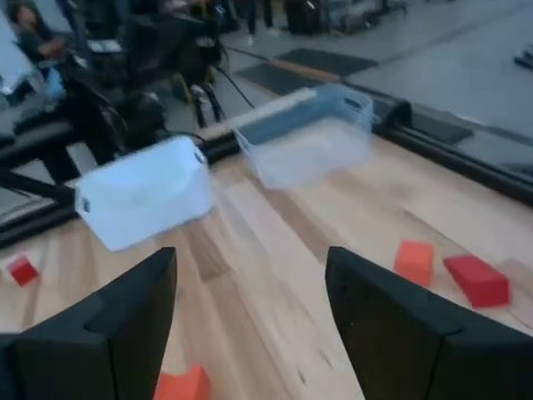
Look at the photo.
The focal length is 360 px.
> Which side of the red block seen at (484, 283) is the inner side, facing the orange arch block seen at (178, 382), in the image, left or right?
left
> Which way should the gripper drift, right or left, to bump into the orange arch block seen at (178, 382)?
left
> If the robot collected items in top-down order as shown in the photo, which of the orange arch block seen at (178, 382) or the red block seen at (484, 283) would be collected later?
the orange arch block
